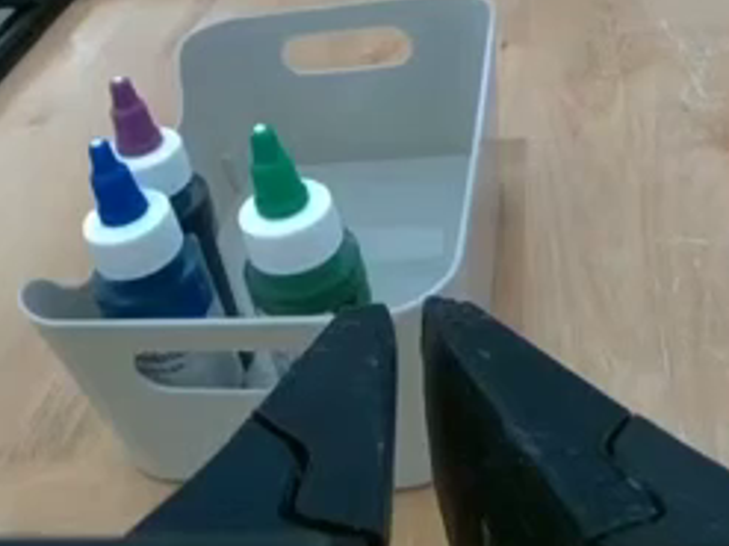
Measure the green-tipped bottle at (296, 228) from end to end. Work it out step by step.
Real size: about 5.0 cm
Edges: (278, 139), (313, 313)
Size in pixels = sqrt((313 - 278)^2 + (313 - 139)^2) = 177 px
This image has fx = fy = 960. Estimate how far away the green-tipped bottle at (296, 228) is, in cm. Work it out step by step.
Distance = focal length * real size / size in pixels = 960 * 5.0 / 177 = 27.1 cm
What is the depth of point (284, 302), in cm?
27.1
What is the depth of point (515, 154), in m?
0.450
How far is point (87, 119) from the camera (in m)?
0.590
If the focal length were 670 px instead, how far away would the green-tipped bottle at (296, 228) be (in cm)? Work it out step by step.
Distance = focal length * real size / size in pixels = 670 * 5.0 / 177 = 18.9 cm
